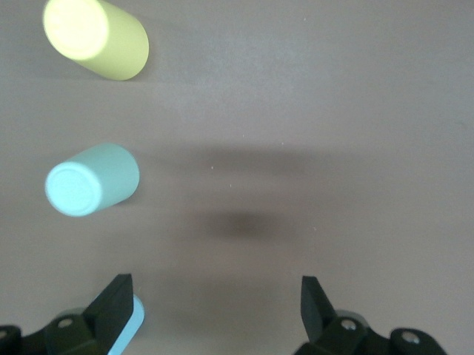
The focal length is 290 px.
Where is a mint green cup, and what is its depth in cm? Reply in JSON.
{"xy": [99, 177], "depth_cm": 28.7}
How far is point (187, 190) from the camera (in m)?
0.36
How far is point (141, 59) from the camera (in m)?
0.32
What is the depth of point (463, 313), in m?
0.39
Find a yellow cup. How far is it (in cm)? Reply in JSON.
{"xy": [92, 32], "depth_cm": 24.5}
